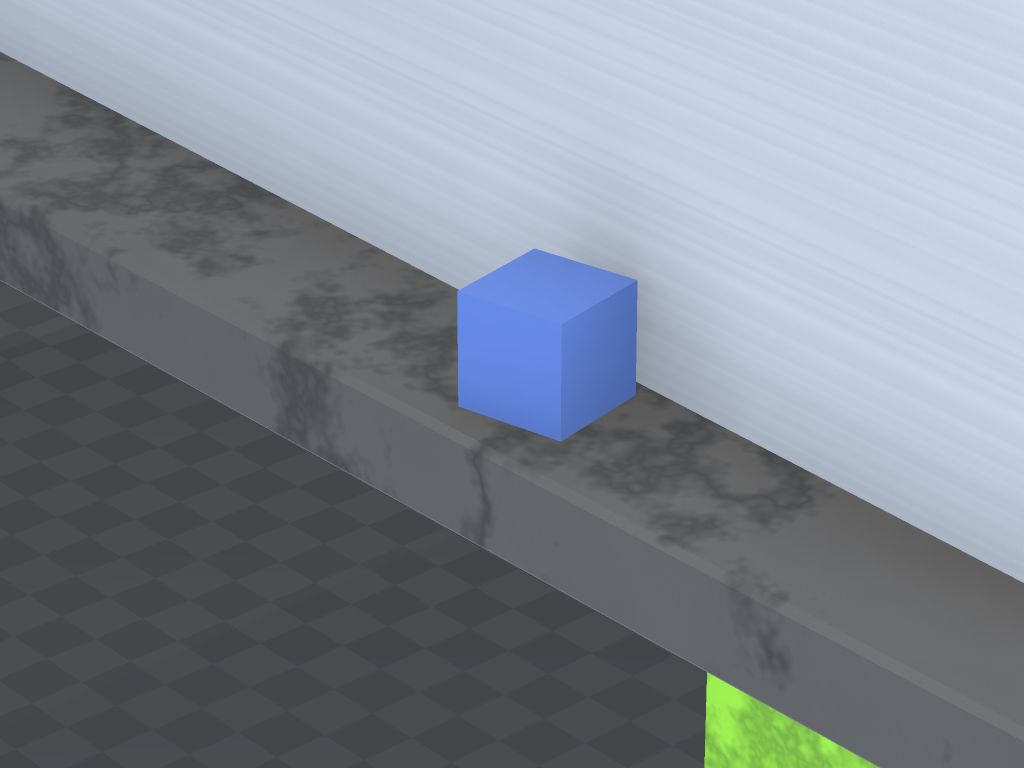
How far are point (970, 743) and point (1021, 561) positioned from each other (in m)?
0.06

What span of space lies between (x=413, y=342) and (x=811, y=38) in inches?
6.43

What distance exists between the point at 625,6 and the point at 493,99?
2.60 inches

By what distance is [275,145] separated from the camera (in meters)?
1.00

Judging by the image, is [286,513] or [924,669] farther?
[286,513]

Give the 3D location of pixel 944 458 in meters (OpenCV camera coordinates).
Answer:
(0.102, 0.018, 0.811)

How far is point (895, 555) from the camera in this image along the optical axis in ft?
2.67

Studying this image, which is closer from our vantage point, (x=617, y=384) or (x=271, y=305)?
(x=617, y=384)

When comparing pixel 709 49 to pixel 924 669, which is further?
pixel 709 49

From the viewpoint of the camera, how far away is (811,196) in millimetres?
821

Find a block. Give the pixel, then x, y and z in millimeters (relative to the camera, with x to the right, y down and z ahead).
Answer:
(547, 343), at (9, -10, 857)

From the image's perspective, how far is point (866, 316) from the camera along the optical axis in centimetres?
81.8

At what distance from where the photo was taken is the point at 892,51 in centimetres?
78.5

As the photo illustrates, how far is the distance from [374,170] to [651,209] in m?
0.12

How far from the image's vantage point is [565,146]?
891 mm

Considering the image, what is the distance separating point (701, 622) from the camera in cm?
81.7

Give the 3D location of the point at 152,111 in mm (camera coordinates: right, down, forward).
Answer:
(-109, -83, 1047)

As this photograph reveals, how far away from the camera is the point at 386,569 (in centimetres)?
233.9
